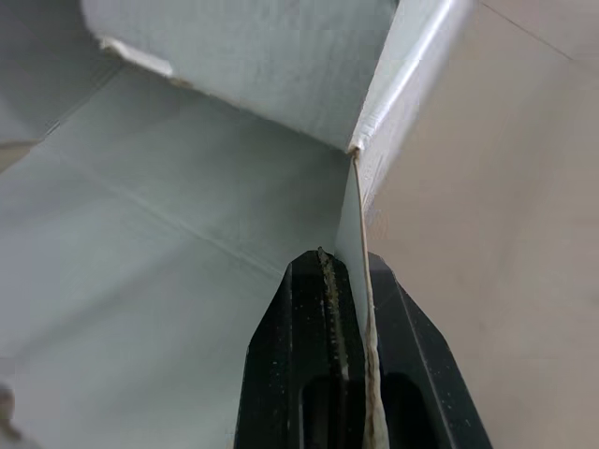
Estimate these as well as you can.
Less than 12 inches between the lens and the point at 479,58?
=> yes
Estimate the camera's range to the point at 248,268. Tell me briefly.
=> About 5.1 inches.
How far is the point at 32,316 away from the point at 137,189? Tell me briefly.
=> Approximately 2.2 inches.
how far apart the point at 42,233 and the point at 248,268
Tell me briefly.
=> Around 3.1 inches.
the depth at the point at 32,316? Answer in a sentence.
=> I'd estimate 4.8 inches.
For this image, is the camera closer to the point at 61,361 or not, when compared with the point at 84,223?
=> yes
